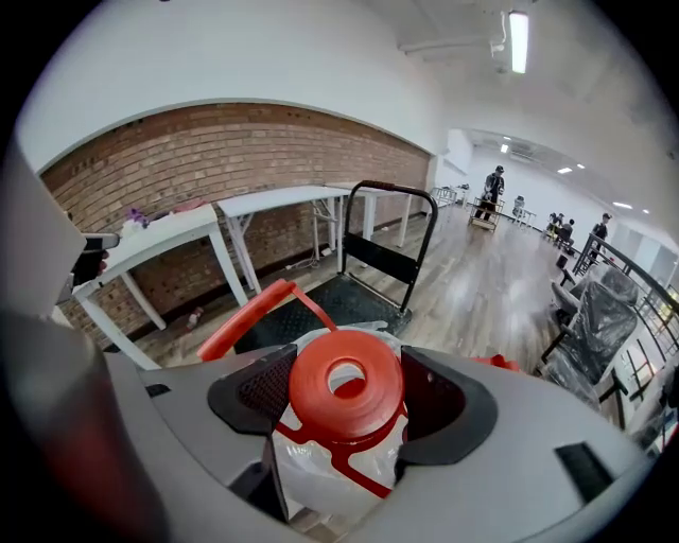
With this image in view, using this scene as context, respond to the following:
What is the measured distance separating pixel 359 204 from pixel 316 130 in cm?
100.7

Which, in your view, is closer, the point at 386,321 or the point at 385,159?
the point at 386,321

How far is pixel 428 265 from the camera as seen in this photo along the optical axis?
168.2 cm

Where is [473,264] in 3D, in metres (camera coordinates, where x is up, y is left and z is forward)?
(0.087, -1.599, 1.731)

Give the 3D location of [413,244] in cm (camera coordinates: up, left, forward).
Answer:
(37.6, -90.9, 212.3)

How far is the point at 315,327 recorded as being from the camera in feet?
2.67

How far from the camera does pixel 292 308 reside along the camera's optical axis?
3.003 ft

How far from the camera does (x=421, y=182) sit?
9.797ft

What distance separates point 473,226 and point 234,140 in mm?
4507

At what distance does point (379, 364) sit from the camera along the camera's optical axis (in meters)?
0.08

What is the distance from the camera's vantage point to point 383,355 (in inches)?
3.17

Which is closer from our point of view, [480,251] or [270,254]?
[270,254]

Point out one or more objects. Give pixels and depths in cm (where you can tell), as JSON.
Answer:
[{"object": "cart deck", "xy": [324, 302], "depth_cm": 96.0}, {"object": "cap", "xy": [347, 385]}, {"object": "red handle", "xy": [249, 315], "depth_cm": 10.6}]

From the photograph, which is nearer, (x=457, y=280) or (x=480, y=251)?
(x=457, y=280)

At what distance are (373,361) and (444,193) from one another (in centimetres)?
424.7

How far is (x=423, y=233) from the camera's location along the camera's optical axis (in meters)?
2.51

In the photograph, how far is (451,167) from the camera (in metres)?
3.53

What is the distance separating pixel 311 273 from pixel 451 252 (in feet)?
6.07
